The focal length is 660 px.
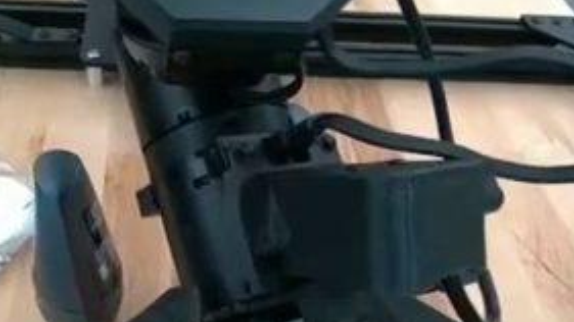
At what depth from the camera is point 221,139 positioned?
0.212 meters

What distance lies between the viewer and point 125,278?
0.372 metres

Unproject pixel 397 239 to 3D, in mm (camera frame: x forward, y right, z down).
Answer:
(175, 28, 21)

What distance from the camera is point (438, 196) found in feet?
0.605

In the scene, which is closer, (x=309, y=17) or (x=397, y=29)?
(x=309, y=17)

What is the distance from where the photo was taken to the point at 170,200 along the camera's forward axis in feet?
0.729

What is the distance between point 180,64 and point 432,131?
1.188ft

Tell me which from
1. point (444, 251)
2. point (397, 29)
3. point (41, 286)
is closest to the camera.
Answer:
point (444, 251)

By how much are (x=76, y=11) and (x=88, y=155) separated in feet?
0.547

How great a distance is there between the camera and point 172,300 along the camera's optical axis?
0.321ft

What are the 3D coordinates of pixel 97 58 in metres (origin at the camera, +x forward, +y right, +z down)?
(0.492, -0.143, -0.077)

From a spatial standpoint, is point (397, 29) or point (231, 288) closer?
point (231, 288)

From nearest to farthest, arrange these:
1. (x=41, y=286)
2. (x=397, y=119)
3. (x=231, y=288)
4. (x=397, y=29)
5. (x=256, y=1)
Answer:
(x=256, y=1) < (x=231, y=288) < (x=41, y=286) < (x=397, y=119) < (x=397, y=29)

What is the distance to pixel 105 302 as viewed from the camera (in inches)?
12.32

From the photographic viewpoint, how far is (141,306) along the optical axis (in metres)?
0.359

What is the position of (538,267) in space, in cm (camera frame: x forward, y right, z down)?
(42.7, 15.5, 6.8)

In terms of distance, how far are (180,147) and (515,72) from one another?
440mm

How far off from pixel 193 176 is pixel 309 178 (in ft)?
0.144

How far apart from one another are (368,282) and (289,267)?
3.2cm

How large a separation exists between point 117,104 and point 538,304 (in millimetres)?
316

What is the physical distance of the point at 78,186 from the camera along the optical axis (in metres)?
0.281

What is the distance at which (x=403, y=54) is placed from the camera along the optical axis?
57.5 centimetres

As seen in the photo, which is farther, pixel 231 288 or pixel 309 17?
pixel 231 288
